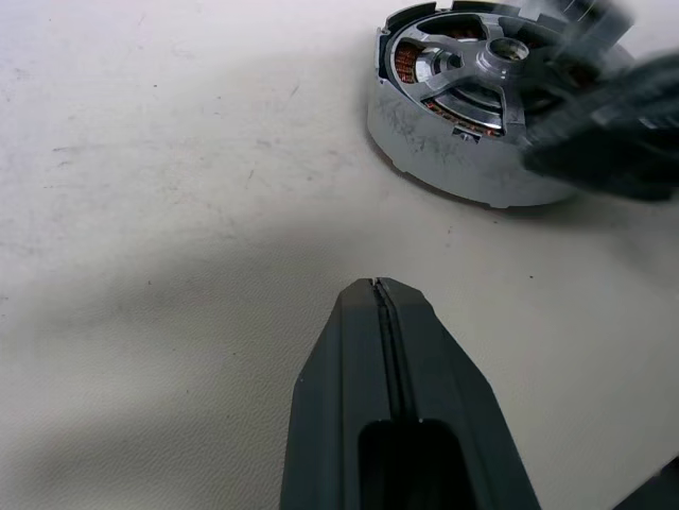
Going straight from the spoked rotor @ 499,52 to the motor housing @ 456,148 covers 0.044 m.
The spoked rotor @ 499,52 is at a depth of 0.144 m.
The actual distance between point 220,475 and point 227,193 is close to 0.083 m.
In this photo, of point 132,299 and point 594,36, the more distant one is point 594,36.
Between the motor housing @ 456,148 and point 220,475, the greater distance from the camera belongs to the motor housing @ 456,148.
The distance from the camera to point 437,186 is 0.142 m.
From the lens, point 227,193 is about 0.135 m away.
